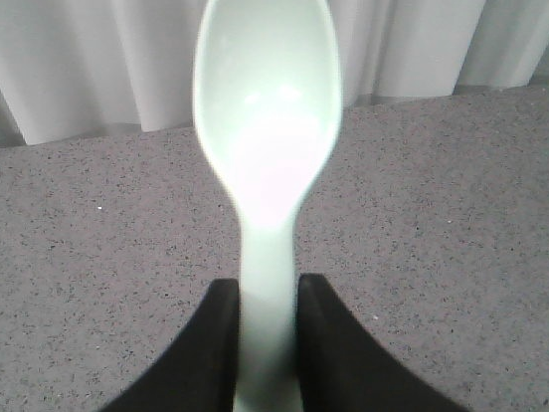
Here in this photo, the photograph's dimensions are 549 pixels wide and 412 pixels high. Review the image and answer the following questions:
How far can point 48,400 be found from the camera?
17.03 inches

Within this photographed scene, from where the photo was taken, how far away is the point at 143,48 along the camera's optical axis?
555 mm

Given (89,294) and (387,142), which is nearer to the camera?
(89,294)

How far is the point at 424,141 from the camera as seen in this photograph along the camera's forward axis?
0.630 meters

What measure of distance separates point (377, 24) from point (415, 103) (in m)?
0.119

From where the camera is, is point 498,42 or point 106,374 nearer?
point 106,374

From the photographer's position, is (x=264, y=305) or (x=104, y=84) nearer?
(x=264, y=305)

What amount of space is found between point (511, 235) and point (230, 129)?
19.40 inches

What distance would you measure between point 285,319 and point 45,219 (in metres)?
0.512

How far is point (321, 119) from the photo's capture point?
5.15 inches

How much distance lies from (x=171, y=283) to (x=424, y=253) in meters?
0.265

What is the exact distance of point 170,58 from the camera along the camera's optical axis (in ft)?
1.950

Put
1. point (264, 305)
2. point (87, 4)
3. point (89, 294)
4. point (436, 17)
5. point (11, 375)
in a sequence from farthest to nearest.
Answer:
point (436, 17)
point (87, 4)
point (89, 294)
point (11, 375)
point (264, 305)

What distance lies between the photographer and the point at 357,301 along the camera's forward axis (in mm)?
494

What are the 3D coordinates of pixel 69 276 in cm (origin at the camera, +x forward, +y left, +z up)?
(50.6, 21.0, -7.2)

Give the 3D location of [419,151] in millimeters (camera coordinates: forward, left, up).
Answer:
(620, -181, 68)

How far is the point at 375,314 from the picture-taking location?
19.09 inches

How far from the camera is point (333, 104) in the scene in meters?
0.129

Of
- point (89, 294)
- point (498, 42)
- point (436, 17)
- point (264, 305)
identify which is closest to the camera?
point (264, 305)

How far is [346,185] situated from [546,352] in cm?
25.6

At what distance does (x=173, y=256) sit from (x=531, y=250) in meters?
0.378

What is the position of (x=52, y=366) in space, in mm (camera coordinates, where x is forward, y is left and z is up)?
(451, 201, -145)

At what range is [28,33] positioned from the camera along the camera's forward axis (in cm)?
53.9
